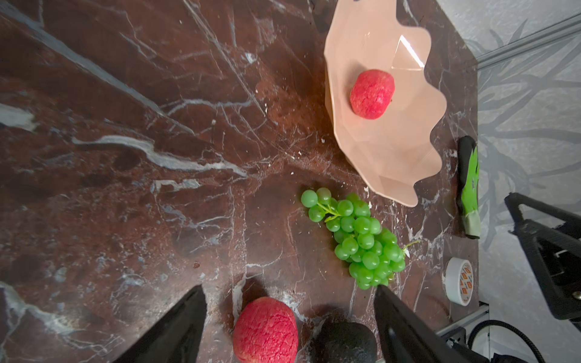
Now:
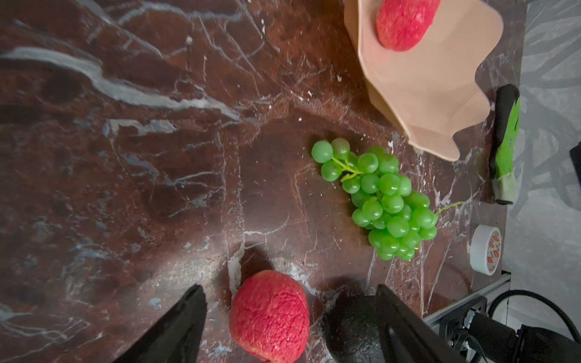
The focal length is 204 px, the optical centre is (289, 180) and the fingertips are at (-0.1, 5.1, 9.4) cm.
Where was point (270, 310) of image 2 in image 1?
[267, 328]
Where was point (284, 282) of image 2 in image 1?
[278, 306]
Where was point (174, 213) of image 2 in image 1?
[194, 249]
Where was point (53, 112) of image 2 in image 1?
[119, 177]
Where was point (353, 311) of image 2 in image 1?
[336, 335]
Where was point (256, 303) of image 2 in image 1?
[256, 323]
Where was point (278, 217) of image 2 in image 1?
[273, 252]
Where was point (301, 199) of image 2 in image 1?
[292, 236]
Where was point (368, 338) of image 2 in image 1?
[348, 358]
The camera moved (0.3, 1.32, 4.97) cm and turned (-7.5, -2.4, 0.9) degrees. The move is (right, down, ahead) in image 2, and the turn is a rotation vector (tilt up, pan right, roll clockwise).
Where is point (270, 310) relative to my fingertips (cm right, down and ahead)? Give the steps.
Match in image 1: (267, 328)
Lens distortion: small, but non-square pixels can throw off triangulation
Depth by eye ≈ 12.8 cm
Right of the camera ≈ -1.2 cm
Down from the camera ≈ 7.7 cm
Offset = (right, down, depth) - fingertips = (-1.2, 7.7, 12.8) - (-0.1, 5.1, 9.4) = (-1.1, 2.6, 3.4) cm
Between the fingers? no
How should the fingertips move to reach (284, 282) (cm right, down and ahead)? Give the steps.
Match in image 1: (278, 306)
Lens distortion: small, but non-square pixels can throw off triangulation
Depth by eye ≈ 14.3 cm
Right of the camera ≈ -0.3 cm
Down from the camera ≈ 6.7 cm
Offset = (right, down, depth) - fingertips = (-0.3, 6.7, 14.3) - (-0.1, 5.1, 9.4) = (-0.2, 1.6, 4.9) cm
Between the fingers? no
